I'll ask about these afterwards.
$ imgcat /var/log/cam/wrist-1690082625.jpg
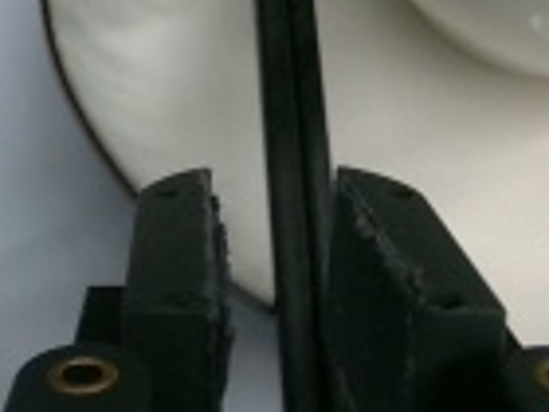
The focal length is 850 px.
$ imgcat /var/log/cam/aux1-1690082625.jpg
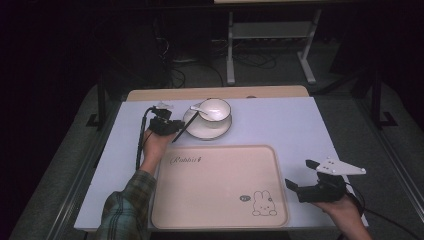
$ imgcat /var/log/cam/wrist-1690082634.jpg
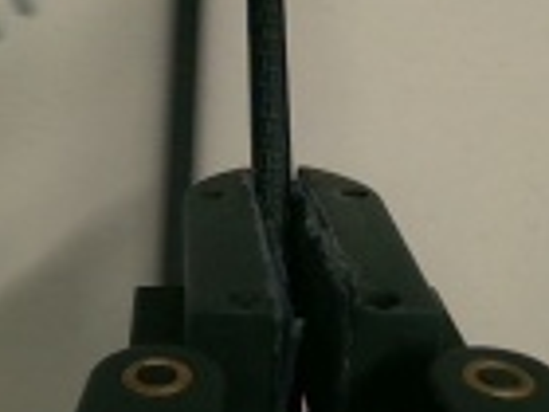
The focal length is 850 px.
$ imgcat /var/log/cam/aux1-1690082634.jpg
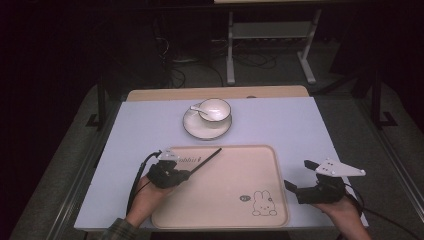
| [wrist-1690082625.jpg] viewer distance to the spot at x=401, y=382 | 7.9 centimeters |
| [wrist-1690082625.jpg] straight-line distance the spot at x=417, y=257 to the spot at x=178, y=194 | 3.0 centimeters |
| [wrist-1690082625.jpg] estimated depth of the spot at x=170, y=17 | 18.2 centimeters |
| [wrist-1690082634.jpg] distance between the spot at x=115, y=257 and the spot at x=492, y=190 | 6.6 centimeters |
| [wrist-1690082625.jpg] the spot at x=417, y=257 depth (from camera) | 8.4 centimeters |
